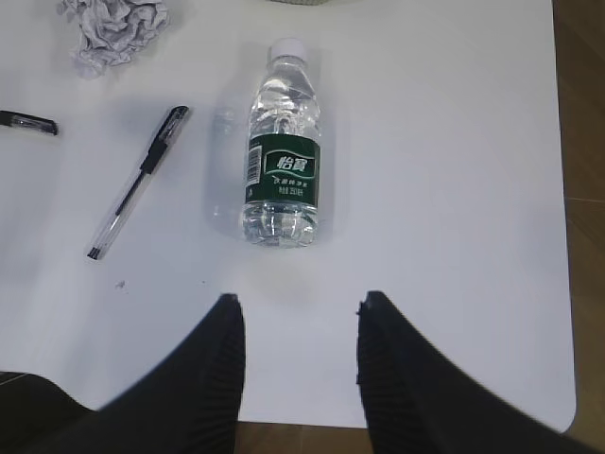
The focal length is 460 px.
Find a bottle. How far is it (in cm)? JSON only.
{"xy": [282, 175], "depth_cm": 35.5}
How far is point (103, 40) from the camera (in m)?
0.39
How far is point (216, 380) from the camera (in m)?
0.09
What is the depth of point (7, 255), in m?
0.38
